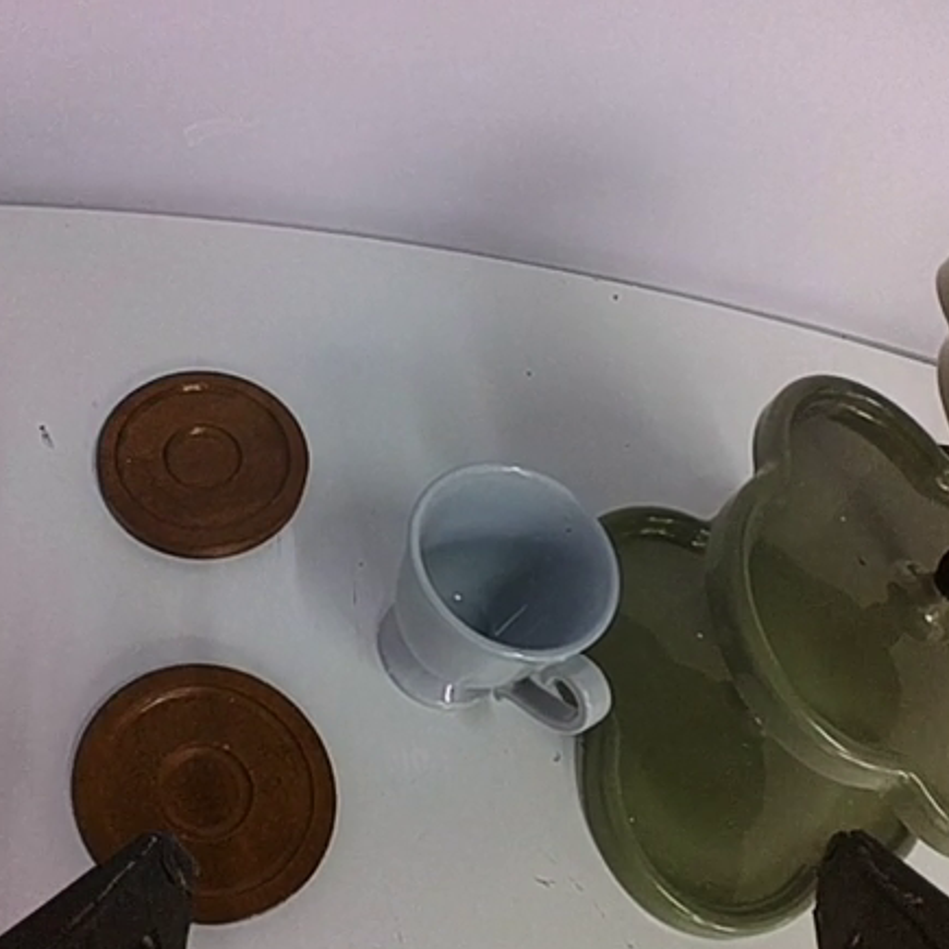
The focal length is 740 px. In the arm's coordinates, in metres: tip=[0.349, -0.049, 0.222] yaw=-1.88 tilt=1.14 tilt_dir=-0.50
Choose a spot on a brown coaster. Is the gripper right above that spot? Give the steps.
Brown coaster: at (195, 753)
Where the gripper would land: (301, 943)
Error right in the image ≈ -0.053 m
Error up in the image ≈ 0.071 m
Image right, in the arm's axes = (cos(yaw), sin(yaw)) = (cos(-1.88), sin(-1.88)) = (-0.304, -0.953)
Image up, in the arm's axes = (-sin(yaw), cos(yaw)) = (0.953, -0.304)
Move = error right · image right + error up · image up = -0.053 · (-0.304, -0.953) + 0.071 · (0.953, -0.304) = (0.084, 0.029) m
Goal = tip + move = (0.349, -0.049) + (0.084, 0.029) = (0.433, -0.020) m
Distance to move = √(0.084² + 0.029²) = 0.089 m
Lined up (within 0.02 m)? 0.089 ≥ 0.02, so no
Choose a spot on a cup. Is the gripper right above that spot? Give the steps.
Cup: at (511, 570)
Where the gripper would land: (301, 943)
Error right in the image ≈ 0.069 m
Error up in the image ≈ 0.166 m
Image right, in the arm's axes = (cos(yaw), sin(yaw)) = (cos(-1.88), sin(-1.88)) = (-0.304, -0.953)
Image up, in the arm's axes = (-sin(yaw), cos(yaw)) = (0.953, -0.304)
Move = error right · image right + error up · image up = 0.069 · (-0.304, -0.953) + 0.166 · (0.953, -0.304) = (0.137, -0.116) m
Goal = tip + move = (0.349, -0.049) + (0.137, -0.116) = (0.486, -0.165) m
Distance to move = √(0.137² + (-0.116)²) = 0.180 m
Lined up (within 0.02 m)? 0.180 ≥ 0.02, so no
